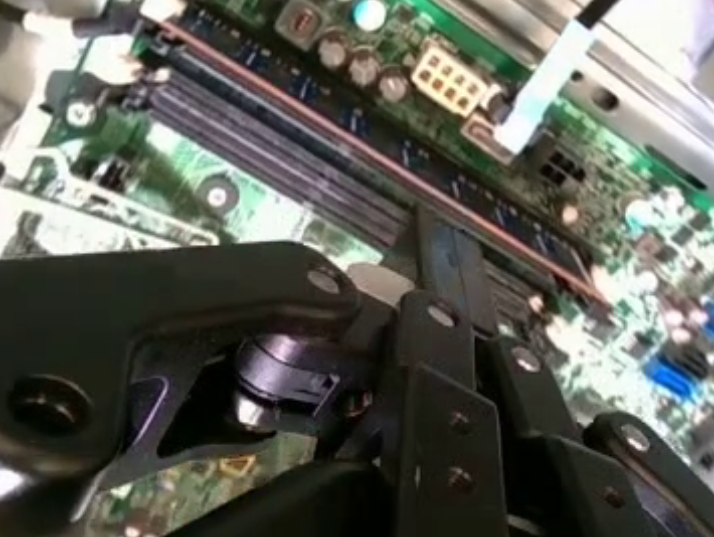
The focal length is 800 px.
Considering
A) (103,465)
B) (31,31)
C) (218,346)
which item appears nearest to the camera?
(103,465)

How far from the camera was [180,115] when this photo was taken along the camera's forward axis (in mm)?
223

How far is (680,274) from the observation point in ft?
0.819

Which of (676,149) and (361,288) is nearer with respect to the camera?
(361,288)

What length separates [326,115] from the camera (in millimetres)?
199

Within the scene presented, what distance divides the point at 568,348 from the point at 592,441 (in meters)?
0.130

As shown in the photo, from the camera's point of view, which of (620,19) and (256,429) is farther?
(620,19)

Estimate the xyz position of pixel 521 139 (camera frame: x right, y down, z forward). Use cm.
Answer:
(4.3, -3.4, 20.8)

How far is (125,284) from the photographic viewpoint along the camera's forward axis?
92 mm

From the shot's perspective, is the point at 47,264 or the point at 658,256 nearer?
the point at 47,264

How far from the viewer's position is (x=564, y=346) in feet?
0.787

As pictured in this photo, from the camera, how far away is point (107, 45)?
0.671ft

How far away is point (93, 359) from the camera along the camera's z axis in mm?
78

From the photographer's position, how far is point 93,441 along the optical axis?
7.0cm

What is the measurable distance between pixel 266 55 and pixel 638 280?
0.134 metres

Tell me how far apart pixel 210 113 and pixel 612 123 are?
0.118m

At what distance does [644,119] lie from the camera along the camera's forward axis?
0.238m

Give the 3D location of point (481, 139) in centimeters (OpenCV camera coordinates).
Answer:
(3.5, -3.6, 22.2)

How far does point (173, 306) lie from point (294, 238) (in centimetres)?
15.4

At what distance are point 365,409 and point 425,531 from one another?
4.2cm

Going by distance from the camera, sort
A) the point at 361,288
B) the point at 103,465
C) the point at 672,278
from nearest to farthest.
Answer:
the point at 103,465, the point at 361,288, the point at 672,278

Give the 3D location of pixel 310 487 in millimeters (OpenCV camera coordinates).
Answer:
(-5, 23, 82)

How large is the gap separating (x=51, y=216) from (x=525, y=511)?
16.9cm
